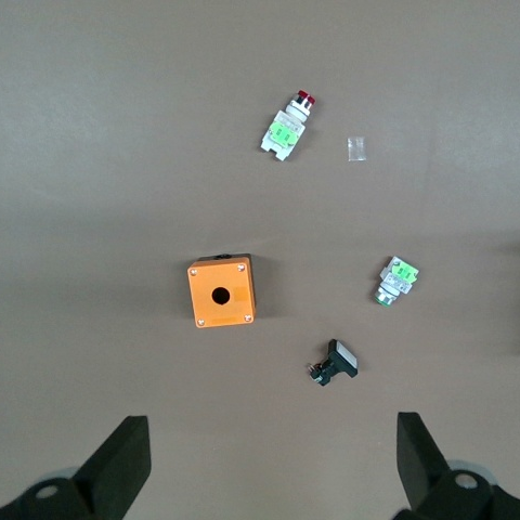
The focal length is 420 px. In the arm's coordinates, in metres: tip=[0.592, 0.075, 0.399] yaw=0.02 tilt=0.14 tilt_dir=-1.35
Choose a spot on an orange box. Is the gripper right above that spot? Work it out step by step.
Orange box: pixel (221, 291)
Spot straight below the gripper: (285, 241)
Offset right in the image ≈ -0.079 m
Offset up in the image ≈ -0.050 m
Image right, in the arm's axes = (cos(yaw), sin(yaw)) = (cos(0.02), sin(0.02)) = (1.000, 0.020)
Image up, in the arm's axes = (-sin(yaw), cos(yaw)) = (-0.020, 1.000)
Move = offset right · image right + offset up · image up = -0.079 · (1.000, 0.020) + (-0.050) · (-0.020, 1.000) = (-0.078, -0.052) m
New position = tip + move = (0.592, 0.075) + (-0.078, -0.052) = (0.514, 0.023) m
Distance to move = √((-0.078)² + (-0.052)²) = 0.094 m
Lined up (within 0.02 m)? 0.094 ≥ 0.02, so no
